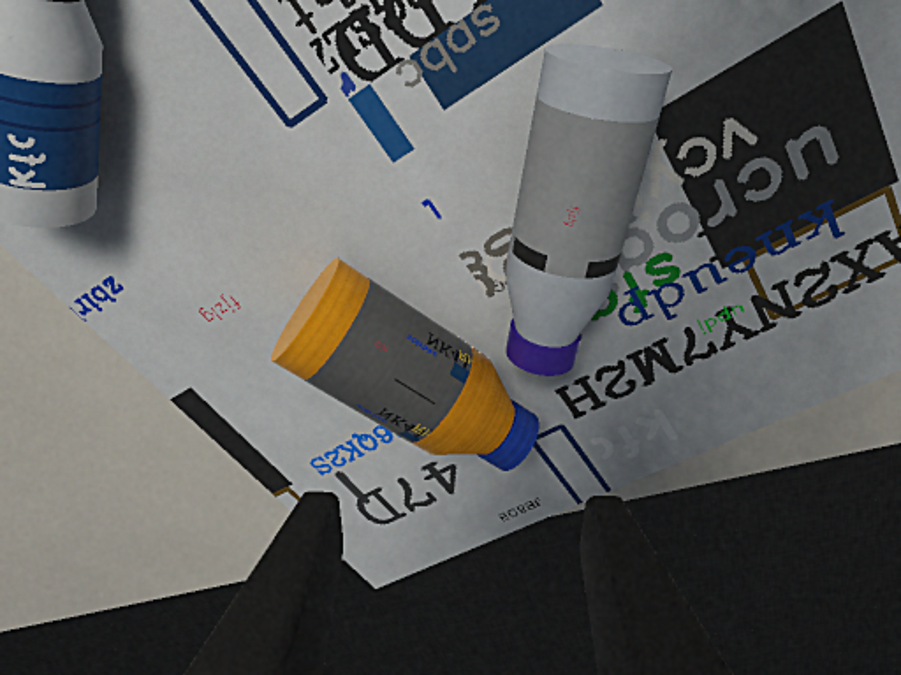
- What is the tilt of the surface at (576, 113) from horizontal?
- around 29°
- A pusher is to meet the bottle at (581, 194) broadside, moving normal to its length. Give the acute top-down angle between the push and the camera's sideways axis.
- around 5°
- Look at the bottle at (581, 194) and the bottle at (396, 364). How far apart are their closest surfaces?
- around 0.3 inches
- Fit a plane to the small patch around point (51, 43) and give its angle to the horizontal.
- around 49°
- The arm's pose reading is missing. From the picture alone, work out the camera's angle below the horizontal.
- around 57°
